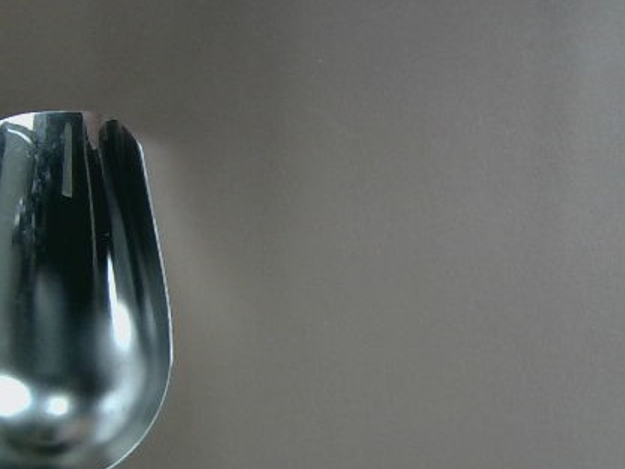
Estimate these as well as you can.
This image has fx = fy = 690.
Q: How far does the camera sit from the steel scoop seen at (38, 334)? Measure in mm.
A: The depth is 279 mm.
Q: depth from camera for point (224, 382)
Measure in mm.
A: Close to 306 mm.
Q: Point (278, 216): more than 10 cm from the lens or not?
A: yes
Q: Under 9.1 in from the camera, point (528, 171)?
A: no
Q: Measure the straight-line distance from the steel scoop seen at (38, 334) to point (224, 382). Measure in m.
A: About 0.078 m apart.
